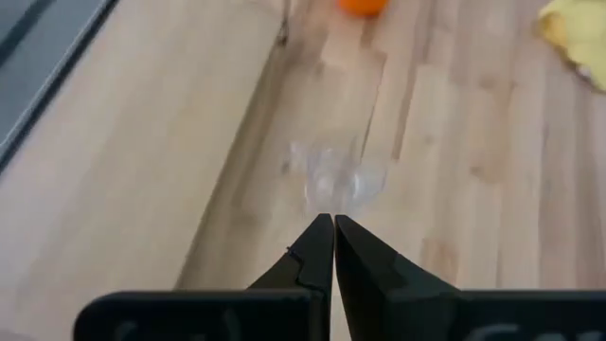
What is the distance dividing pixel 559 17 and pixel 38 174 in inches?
27.53

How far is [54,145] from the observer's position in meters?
0.303

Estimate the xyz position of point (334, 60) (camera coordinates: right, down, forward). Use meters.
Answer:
(0.039, -0.155, 0.418)

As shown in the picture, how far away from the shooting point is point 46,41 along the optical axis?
0.388m

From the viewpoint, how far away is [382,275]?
6.4 cm

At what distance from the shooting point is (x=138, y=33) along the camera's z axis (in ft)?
1.163

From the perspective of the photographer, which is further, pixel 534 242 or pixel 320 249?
pixel 534 242

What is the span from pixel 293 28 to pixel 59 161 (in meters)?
0.324

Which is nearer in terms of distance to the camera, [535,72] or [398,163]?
[398,163]

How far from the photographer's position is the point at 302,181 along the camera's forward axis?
35.8 centimetres

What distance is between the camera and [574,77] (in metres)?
0.435

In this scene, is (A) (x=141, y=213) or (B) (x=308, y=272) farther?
(A) (x=141, y=213)

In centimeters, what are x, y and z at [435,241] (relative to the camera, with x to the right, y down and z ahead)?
(14.6, 7.6, 34.5)

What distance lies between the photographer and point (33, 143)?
0.991 ft

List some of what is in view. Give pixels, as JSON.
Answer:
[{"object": "glass", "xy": [330, 180]}]

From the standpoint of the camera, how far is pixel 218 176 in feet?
1.007

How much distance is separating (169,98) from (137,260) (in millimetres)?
169
